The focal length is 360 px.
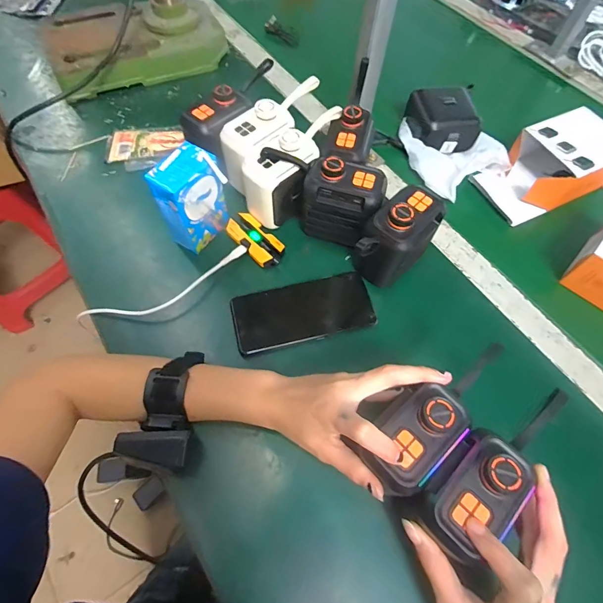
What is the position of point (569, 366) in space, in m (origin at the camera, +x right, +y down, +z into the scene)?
(0.291, 0.070, 0.395)

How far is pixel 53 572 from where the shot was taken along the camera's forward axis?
36.61 inches

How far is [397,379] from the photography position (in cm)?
28.8

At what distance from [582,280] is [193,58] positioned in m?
0.663

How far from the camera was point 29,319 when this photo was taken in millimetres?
1286

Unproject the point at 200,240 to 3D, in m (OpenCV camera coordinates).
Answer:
(-0.121, -0.073, 0.435)

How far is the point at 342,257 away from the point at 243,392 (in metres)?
0.214

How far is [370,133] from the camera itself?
0.429 meters

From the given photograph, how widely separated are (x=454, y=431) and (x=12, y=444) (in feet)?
1.073

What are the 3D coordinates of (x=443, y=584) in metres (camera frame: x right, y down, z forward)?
(0.100, 0.199, 0.256)

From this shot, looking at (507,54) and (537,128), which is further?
(507,54)

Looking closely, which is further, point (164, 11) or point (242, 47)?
point (242, 47)

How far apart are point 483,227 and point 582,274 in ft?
0.445

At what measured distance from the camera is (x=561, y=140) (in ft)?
1.564

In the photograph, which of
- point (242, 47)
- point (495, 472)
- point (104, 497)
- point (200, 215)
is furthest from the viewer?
point (104, 497)

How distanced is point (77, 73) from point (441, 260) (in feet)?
1.944

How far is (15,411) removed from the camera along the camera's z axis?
27.9 cm

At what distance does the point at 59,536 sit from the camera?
3.086 ft

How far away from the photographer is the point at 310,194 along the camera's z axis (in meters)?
0.395

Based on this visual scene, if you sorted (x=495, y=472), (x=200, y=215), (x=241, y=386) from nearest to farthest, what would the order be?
(x=495, y=472) < (x=241, y=386) < (x=200, y=215)

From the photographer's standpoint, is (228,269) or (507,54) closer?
(228,269)

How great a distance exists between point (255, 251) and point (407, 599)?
0.369m

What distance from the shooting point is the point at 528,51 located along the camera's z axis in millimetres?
681
